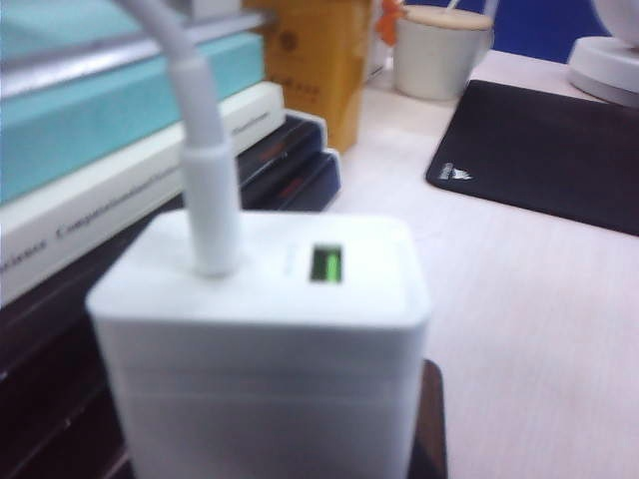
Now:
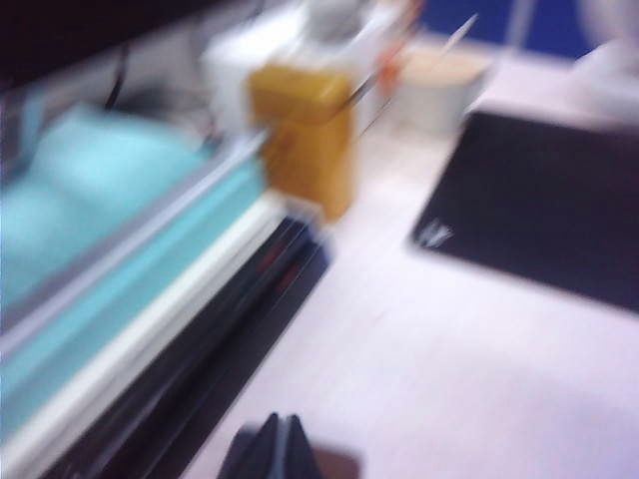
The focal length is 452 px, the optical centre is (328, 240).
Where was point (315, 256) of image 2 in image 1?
[324, 171]
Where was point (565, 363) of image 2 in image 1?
out of view
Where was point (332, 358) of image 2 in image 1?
hidden
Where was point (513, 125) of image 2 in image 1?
[513, 96]
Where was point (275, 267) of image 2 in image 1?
[279, 166]
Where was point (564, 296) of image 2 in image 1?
[618, 232]
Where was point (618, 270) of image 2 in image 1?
out of view
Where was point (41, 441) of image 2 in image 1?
out of view
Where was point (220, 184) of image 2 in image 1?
[213, 45]
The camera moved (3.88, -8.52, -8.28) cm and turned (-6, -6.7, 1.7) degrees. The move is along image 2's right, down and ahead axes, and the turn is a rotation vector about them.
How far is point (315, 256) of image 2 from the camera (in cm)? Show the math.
Same point in image 1: (324, 171)
Lens distortion: small
With the camera's turn undone = (324, 171) rotated by (6, 6.7, -1.7) degrees = (375, 120)
Disparity in y = 120 - 256 = -136 px
Pixels from centre = 120 - 240 = -120 px
Depth = (focal length * move down - pixels from centre * move ahead) / disparity = (452 * (-8.52) - (-120) * (-8.28)) / (-136) = (-3851.04 - 993.6) / (-136) = -4844.64 / (-136) = 35.6 cm
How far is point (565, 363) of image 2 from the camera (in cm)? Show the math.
Same point in image 1: out of view, so can't triangulate
Depth ≈ 31.0 cm
